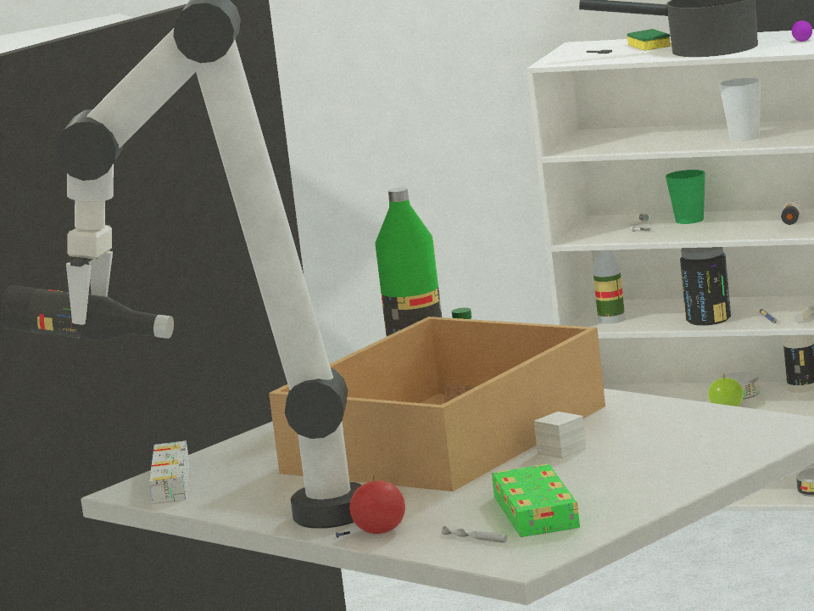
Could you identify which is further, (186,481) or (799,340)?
(799,340)

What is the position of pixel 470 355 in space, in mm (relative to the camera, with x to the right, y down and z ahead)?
(95, 76, 4823)

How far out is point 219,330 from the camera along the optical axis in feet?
16.68

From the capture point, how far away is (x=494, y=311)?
24.069 ft

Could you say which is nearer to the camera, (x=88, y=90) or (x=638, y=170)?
(x=88, y=90)

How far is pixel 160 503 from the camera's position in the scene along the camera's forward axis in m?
4.51

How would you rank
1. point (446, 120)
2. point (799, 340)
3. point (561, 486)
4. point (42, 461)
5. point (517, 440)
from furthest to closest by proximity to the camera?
1. point (446, 120)
2. point (799, 340)
3. point (42, 461)
4. point (517, 440)
5. point (561, 486)

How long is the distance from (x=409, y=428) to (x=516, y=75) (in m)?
2.83

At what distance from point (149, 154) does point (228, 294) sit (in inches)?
11.18

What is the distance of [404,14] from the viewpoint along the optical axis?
23.668ft

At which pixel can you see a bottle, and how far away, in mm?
(58, 317), 4287 mm

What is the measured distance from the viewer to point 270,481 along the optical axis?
4549 mm

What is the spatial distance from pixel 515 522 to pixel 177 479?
0.55 m

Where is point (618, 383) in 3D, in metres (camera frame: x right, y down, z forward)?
(0.433, 0.161, 6.598)

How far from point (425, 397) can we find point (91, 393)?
1.675 feet

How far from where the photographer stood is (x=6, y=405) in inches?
188.17

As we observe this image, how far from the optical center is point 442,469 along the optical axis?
4407 millimetres

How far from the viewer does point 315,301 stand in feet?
24.55
